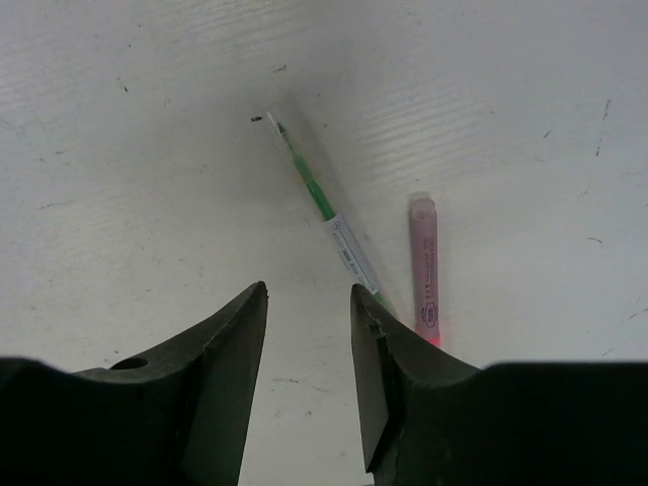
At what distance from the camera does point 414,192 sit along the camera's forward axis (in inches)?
7.06

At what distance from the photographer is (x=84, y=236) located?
0.189 meters

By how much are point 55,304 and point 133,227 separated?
73mm

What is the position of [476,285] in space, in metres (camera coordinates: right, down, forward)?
(0.081, 0.019, 0.209)

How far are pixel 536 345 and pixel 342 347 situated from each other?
0.382ft

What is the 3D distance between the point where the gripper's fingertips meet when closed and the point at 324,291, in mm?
61

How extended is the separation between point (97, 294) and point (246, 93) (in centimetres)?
13.5

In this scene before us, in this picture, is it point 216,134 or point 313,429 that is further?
point 313,429

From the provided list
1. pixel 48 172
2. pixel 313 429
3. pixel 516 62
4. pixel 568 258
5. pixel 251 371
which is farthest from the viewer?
pixel 313 429

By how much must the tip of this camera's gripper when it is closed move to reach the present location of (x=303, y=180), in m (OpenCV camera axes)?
(-0.003, -0.046, 0.025)

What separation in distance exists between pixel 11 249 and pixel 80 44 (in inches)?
4.35

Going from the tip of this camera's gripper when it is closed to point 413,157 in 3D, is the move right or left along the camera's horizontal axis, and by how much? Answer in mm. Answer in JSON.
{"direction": "right", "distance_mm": 45}

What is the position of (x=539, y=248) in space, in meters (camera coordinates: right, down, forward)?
(0.107, 0.000, 0.197)

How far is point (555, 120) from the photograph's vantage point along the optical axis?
6.38 inches

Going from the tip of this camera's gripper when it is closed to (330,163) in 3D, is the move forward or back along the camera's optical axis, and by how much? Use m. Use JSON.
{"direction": "forward", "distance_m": 0.021}

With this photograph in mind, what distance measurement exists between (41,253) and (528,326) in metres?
0.264

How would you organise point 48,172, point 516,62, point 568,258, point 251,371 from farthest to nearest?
point 568,258 → point 48,172 → point 516,62 → point 251,371

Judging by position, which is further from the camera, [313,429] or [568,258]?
[313,429]

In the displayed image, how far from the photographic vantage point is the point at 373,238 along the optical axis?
0.192m

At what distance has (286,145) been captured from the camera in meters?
0.166

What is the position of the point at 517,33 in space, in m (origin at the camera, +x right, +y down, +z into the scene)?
(0.071, -0.079, 0.144)

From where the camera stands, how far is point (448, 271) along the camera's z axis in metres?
0.204

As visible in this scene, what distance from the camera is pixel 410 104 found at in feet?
0.518

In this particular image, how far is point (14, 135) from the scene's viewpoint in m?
0.162

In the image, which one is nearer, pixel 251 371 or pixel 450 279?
pixel 251 371

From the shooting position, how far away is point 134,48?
0.145 m
